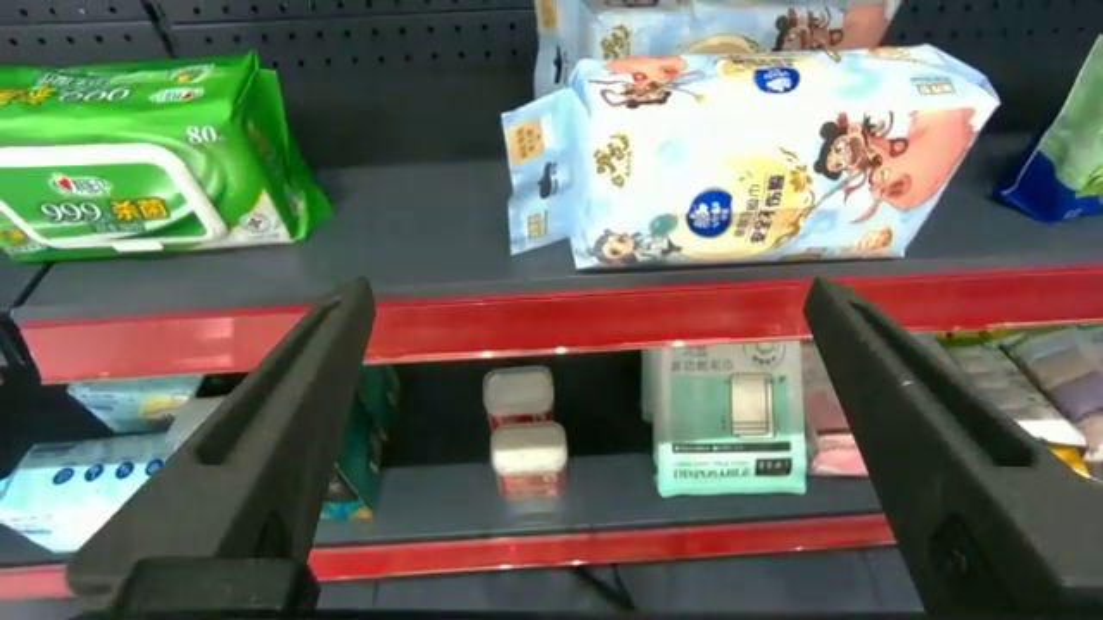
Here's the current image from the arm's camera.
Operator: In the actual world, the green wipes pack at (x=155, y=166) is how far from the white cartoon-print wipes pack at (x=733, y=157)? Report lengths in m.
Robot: The actual distance between the green wipes pack at (x=155, y=166) and the white cartoon-print wipes pack at (x=733, y=157) is close to 0.303 m.
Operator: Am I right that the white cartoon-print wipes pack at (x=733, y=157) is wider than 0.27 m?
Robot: no
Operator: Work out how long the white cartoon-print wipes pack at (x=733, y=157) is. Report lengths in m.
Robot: Based on the photo, the length of the white cartoon-print wipes pack at (x=733, y=157) is estimated at 0.236 m.
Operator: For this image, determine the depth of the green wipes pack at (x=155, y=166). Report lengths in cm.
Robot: Seen from the camera, the green wipes pack at (x=155, y=166) lies at a depth of 29.8 cm.
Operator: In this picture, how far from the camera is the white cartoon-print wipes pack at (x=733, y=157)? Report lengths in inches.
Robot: Looking through the camera, the white cartoon-print wipes pack at (x=733, y=157) is about 11.1 in away.
